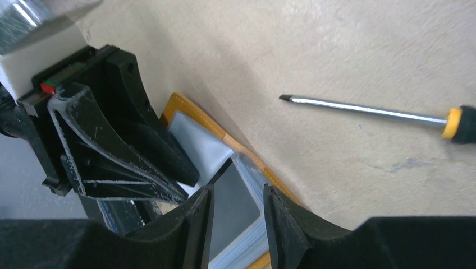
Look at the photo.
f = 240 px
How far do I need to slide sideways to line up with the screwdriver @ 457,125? 0.110 m right
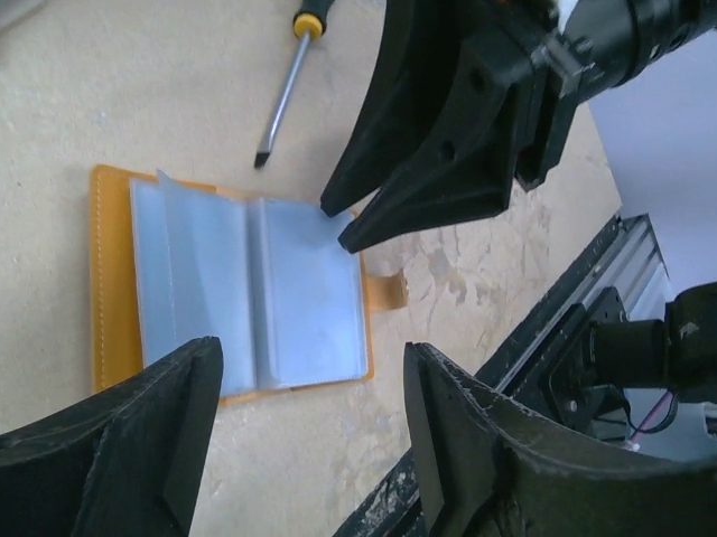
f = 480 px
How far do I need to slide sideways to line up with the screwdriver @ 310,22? 0.007 m left
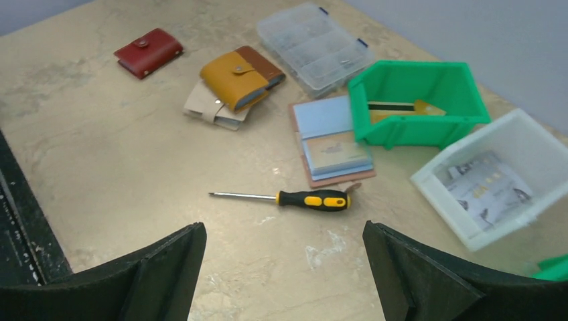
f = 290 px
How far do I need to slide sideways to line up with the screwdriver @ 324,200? 0.050 m right
